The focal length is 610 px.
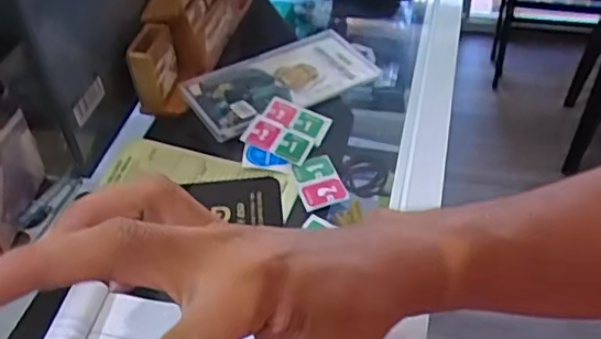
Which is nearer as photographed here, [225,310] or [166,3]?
[225,310]

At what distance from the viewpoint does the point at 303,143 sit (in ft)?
1.63

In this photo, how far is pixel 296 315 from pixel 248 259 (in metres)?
0.03

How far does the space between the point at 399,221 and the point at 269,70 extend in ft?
0.97

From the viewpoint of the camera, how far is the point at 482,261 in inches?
12.03

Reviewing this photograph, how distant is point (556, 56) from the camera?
7.286 feet

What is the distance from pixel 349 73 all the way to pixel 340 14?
52.6 cm

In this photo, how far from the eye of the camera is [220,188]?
1.539 feet

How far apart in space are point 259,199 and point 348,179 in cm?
34.3

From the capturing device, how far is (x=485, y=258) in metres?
0.31

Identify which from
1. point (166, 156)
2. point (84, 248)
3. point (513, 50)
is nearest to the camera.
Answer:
point (84, 248)

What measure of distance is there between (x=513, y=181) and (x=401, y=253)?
1.72 m

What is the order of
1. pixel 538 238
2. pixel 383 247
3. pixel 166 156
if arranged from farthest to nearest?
1. pixel 166 156
2. pixel 538 238
3. pixel 383 247

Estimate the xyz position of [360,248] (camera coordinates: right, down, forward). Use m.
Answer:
(0.027, 0.035, 0.275)

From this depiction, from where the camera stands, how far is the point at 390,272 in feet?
0.89

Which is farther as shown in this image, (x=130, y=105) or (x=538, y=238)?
(x=130, y=105)

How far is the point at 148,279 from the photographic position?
229 millimetres

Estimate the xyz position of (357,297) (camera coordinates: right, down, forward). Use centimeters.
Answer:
(2.3, 5.3, 25.2)

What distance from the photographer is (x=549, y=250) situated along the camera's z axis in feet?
1.04

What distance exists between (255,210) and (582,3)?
6.393ft

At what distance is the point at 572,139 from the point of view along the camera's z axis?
201.9 centimetres

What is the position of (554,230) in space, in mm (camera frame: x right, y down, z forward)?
(135, 32, 325)

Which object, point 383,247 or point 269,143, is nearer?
point 383,247
